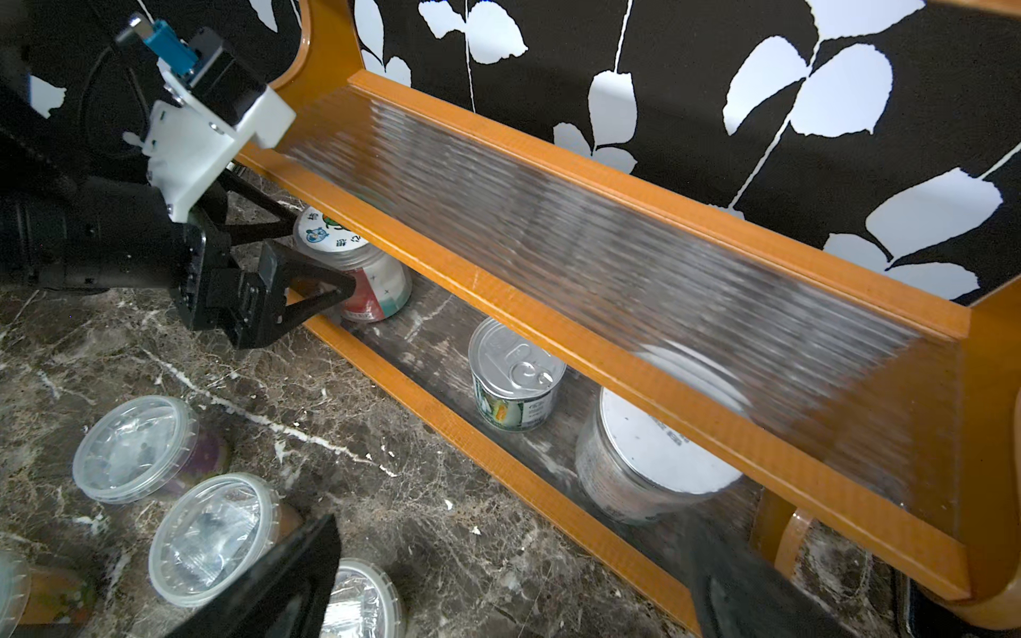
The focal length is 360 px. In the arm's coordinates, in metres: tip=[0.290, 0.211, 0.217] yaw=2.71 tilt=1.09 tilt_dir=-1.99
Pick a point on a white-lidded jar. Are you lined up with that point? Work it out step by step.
White-lidded jar: pixel (657, 459)
Spot straight below the gripper: (509, 580)
Error right in the picture ≈ 0.079 m
Error up in the picture ≈ 0.045 m
Picture right, in the arm's axes = (cos(yaw), sin(yaw)) = (cos(2.71), sin(2.71)) = (-0.908, 0.418)
Picture up, in the arm's axes = (-sin(yaw), cos(yaw)) = (-0.418, -0.908)
Move = error right * picture right + error up * picture up = 0.079 * (-0.908, 0.418) + 0.045 * (-0.418, -0.908) = (-0.091, -0.008) m
New position = tip + move = (0.290, 0.211) + (-0.091, -0.008) = (0.199, 0.203) m
Distance to move = sqrt((-0.091)^2 + (-0.008)^2) = 0.091 m
Lined up (within 0.02 m)? 0.091 >= 0.02, so no
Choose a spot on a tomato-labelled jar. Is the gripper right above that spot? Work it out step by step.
Tomato-labelled jar: pixel (376, 293)
Spot straight below the gripper: (509, 580)
Error right in the picture ≈ -0.125 m
Error up in the picture ≈ 0.204 m
Picture right, in the arm's axes = (cos(yaw), sin(yaw)) = (cos(2.71), sin(2.71)) = (-0.908, 0.418)
Picture up, in the arm's axes = (-sin(yaw), cos(yaw)) = (-0.418, -0.908)
Move = error right * picture right + error up * picture up = -0.125 * (-0.908, 0.418) + 0.204 * (-0.418, -0.908) = (0.028, -0.237) m
New position = tip + move = (0.290, 0.211) + (0.028, -0.237) = (0.318, -0.026) m
Distance to move = sqrt(0.028^2 + (-0.237)^2) = 0.239 m
Lined up (within 0.02 m)? 0.239 >= 0.02, so no
